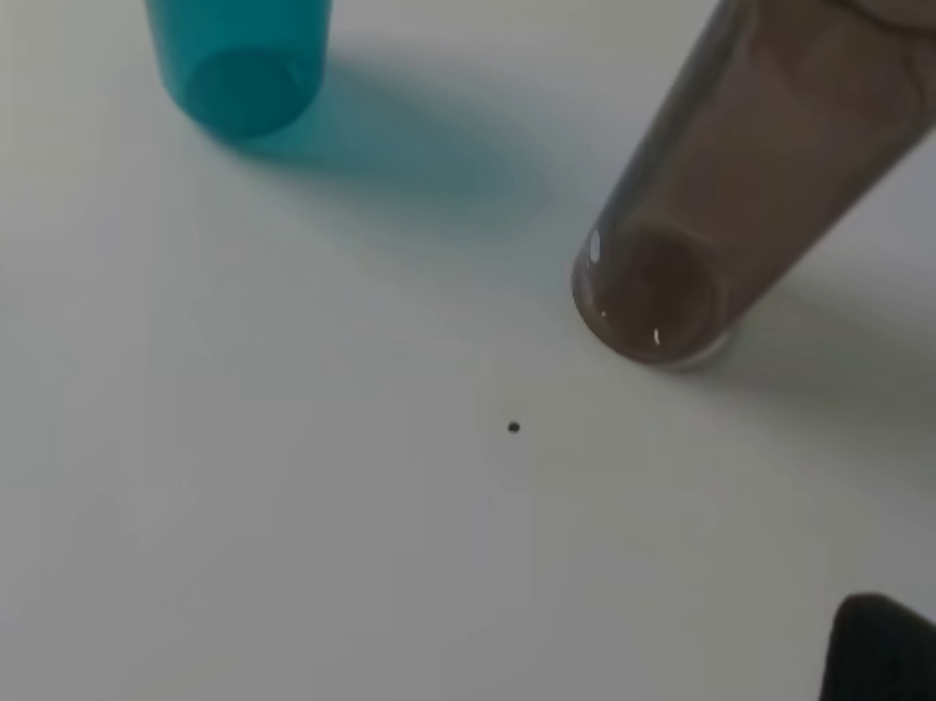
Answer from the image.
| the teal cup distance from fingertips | 29.4 centimetres |
